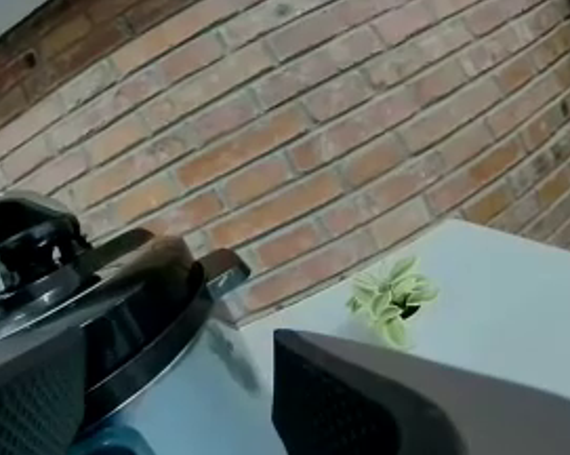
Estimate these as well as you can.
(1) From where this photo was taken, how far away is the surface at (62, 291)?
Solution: about 0.18 m
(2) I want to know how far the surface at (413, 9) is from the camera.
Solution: about 0.51 m
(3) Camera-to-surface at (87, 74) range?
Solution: about 0.44 m
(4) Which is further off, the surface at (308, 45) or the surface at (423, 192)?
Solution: the surface at (423, 192)
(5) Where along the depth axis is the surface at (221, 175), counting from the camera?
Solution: about 0.51 m
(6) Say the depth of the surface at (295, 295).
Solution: about 0.57 m
